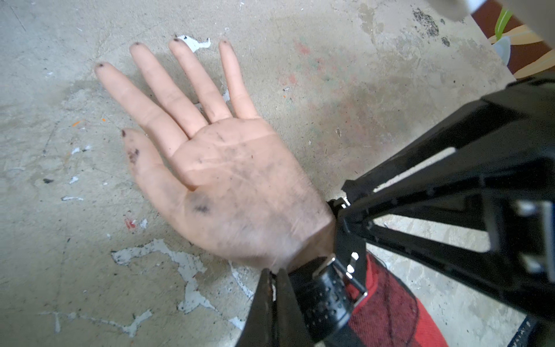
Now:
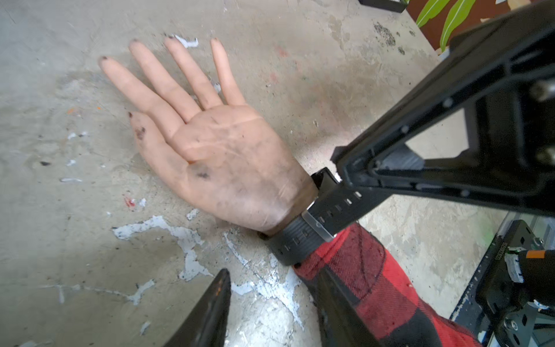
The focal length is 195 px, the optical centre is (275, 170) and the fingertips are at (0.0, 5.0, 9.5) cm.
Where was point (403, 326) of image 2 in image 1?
out of view
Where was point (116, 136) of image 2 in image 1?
[119, 151]
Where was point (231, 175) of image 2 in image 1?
[236, 208]
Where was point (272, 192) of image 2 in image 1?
[283, 228]
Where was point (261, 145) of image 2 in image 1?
[272, 168]
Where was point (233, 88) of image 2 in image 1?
[243, 98]
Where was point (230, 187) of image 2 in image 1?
[234, 223]
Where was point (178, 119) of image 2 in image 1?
[180, 134]
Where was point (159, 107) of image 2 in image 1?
[159, 121]
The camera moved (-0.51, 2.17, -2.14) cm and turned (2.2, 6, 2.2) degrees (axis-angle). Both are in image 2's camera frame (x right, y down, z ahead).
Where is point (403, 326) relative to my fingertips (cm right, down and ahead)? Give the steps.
In image 1: out of view, so can't triangulate
Depth by eye ≈ 12.1 cm
Right of the camera ≈ 8.0 cm
Down from the camera ≈ 9.1 cm
Offset = (right, down, depth) - fingertips = (8.0, 9.1, 12.1) - (0.0, 5.0, 9.5) = (8.0, 4.1, 2.6) cm
Between the fingers? no
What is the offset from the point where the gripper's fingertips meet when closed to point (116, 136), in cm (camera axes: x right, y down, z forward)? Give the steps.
In image 1: (119, 151)
Lens distortion: small
With the camera's turn undone = (119, 151) rotated by (-2.2, -6, -2.2) degrees = (82, 164)
Shift in x = 82 - 116 = -34 px
Pixels from centre = 82 - 275 = -193 px
Depth = (focal length × move right - pixels from centre × move ahead) / shift = (195 × (-0.51) - (-193) × (-2.14)) / (-34) = (-99.45 - 413.02) / (-34) = -512.47 / (-34) = 15.1 cm
Right of the camera ≈ -12.4 cm
Down from the camera ≈ -2.4 cm
Offset = (right, down, depth) - fingertips = (-12.4, -2.4, 15.1) - (0.0, 5.0, 9.5) = (-12.4, -7.4, 5.6) cm
Between the fingers? no
